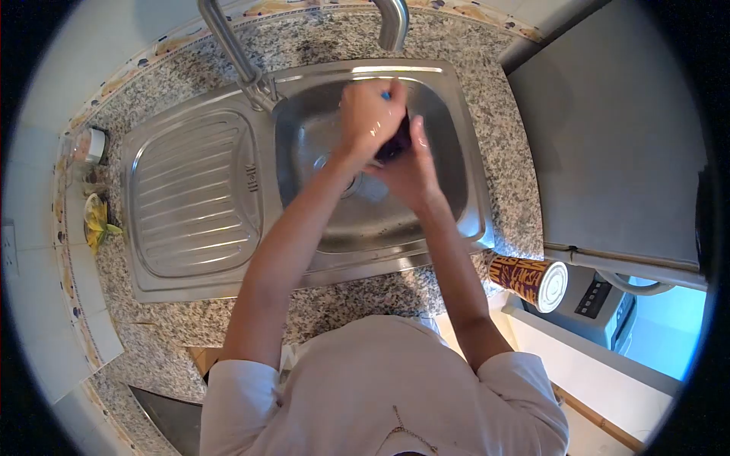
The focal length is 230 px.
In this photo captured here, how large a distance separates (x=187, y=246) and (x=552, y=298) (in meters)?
0.696

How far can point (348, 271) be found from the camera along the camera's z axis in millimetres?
418

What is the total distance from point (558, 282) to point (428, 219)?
271mm

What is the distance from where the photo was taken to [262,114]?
39.0 cm

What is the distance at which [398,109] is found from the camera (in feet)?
0.813

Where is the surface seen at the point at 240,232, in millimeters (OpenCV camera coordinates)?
(-228, 16, 411)

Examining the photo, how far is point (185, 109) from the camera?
366 mm

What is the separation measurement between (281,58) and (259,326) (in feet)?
1.637

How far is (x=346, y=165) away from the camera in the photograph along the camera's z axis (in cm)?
26.4

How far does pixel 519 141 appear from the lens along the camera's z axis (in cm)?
44.7

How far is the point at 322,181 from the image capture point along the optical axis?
261 millimetres

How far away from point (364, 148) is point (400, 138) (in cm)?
6.7

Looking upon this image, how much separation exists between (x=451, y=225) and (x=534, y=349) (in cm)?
150.4

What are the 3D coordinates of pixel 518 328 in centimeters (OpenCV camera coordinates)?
(108.1, 70.4, 118.7)

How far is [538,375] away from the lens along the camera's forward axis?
175 millimetres

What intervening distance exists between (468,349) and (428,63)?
56.3 cm

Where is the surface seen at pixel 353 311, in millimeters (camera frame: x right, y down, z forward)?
(-10, 163, 415)

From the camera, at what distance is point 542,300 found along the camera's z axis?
0.272m
